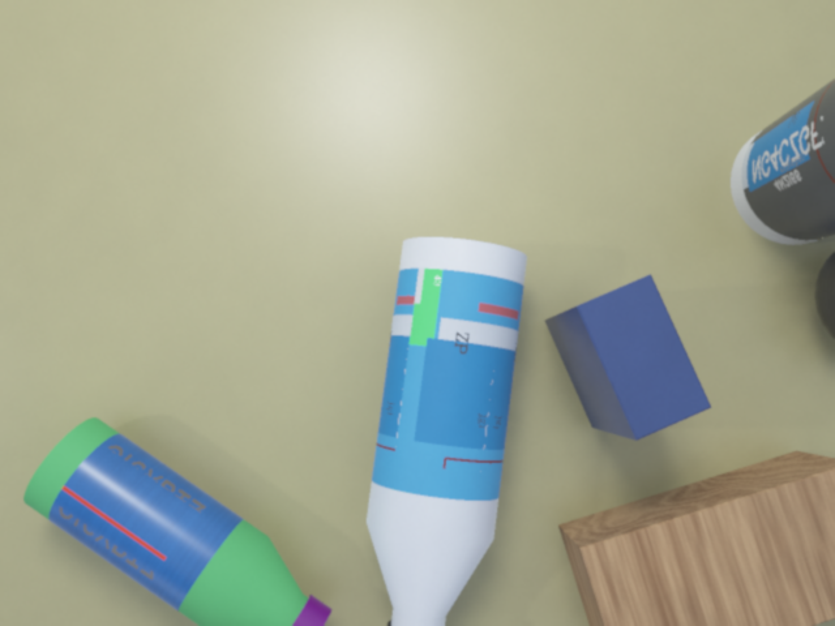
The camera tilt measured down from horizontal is 85°.
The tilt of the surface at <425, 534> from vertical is 85°.
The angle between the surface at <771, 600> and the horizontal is 0°.
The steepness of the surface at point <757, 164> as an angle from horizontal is 90°.
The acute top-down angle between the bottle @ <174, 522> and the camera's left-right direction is 34°.
